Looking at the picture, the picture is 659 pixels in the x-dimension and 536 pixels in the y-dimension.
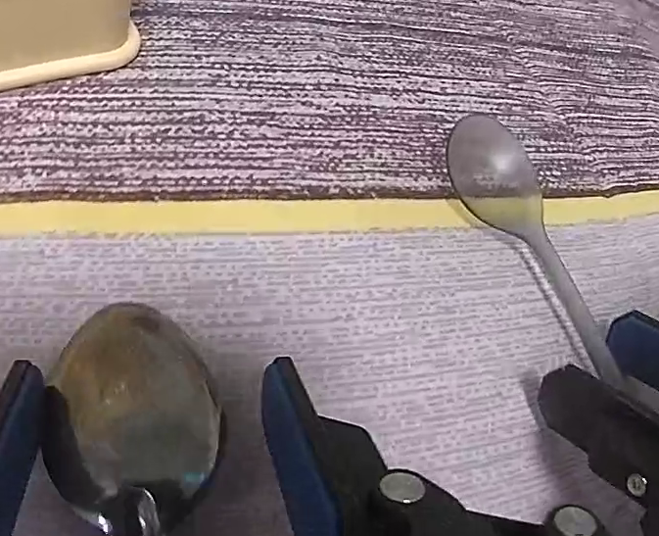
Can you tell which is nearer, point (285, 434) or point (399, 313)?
point (285, 434)

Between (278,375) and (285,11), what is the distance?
0.157m

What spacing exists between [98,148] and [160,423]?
8.7 cm

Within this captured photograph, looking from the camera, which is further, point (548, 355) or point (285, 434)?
point (548, 355)

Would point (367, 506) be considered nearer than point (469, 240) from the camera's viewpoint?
Yes

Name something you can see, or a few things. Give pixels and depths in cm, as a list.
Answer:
- steel spoon (134,426): 10.4 cm
- purple striped cloth (349,4): 23.2 cm

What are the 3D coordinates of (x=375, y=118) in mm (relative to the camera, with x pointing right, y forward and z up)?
(16, 195, 49)

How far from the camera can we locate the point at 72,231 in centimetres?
14.0

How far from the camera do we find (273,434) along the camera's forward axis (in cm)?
11.1

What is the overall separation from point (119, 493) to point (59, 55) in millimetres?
131

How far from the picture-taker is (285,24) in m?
0.210

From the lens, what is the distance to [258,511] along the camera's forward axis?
4.72 inches

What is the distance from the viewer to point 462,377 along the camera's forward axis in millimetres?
153

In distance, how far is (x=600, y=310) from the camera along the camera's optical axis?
0.591 feet

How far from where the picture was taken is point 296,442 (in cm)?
9.7

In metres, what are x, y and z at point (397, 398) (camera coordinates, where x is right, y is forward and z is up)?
(0.017, 0.144, -0.031)

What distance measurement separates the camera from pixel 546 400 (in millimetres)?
146

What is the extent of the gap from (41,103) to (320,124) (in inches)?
3.41
